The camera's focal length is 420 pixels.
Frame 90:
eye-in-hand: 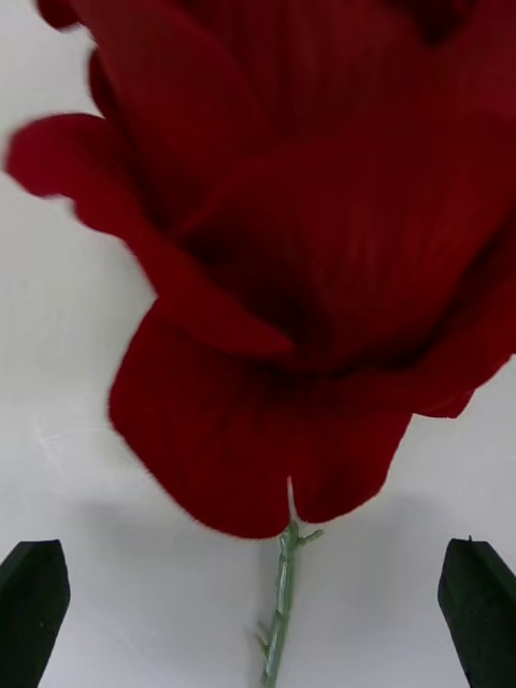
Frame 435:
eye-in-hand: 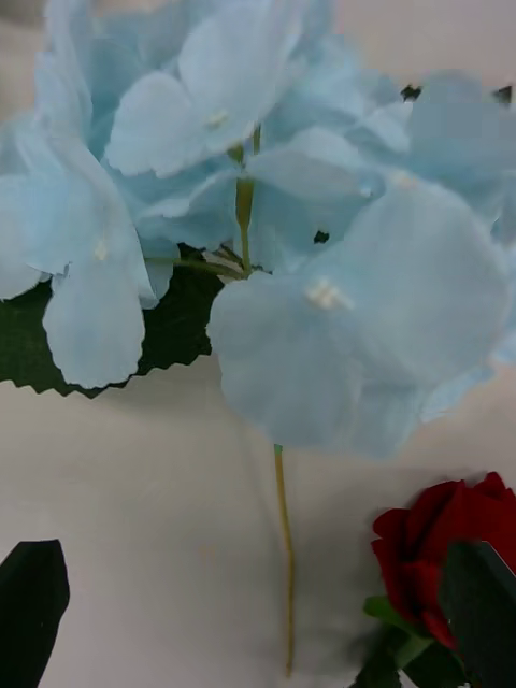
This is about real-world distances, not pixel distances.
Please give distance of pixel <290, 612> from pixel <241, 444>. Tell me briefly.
distance from pixel <290, 612> to pixel <241, 444> is roughly 9.5 cm

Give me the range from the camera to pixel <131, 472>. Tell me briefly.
Measured from the camera, pixel <131, 472> is 18.6 cm away.

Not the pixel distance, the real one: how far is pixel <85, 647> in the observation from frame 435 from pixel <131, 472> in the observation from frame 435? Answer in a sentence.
Measured point to point, pixel <85, 647> in the observation from frame 435 and pixel <131, 472> in the observation from frame 435 are 9.7 cm apart.

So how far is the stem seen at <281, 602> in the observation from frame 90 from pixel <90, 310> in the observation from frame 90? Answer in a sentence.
The real-world distance between the stem seen at <281, 602> in the observation from frame 90 and pixel <90, 310> in the observation from frame 90 is approximately 12.5 cm.

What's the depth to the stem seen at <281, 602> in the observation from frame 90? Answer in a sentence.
Measured from the camera, the stem seen at <281, 602> in the observation from frame 90 is 15.4 cm away.

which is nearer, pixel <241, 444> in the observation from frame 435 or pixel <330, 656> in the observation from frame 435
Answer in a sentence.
Looking at pixel <241, 444> in the observation from frame 435 and pixel <330, 656> in the observation from frame 435, what sits nearer the lens is pixel <241, 444> in the observation from frame 435.

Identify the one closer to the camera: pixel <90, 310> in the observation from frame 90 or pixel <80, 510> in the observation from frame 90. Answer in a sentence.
Pixel <90, 310> in the observation from frame 90 and pixel <80, 510> in the observation from frame 90 differ in depth, and the closer of them is pixel <90, 310> in the observation from frame 90.

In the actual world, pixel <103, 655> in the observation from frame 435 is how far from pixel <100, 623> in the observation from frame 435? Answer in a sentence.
Taking depth into account, pixel <103, 655> in the observation from frame 435 and pixel <100, 623> in the observation from frame 435 are 1.9 cm apart.

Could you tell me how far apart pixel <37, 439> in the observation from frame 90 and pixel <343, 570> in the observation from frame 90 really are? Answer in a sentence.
The actual distance between pixel <37, 439> in the observation from frame 90 and pixel <343, 570> in the observation from frame 90 is close to 11.3 cm.

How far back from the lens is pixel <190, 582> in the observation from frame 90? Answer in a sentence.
The camera is separated from pixel <190, 582> in the observation from frame 90 by 14.8 cm.

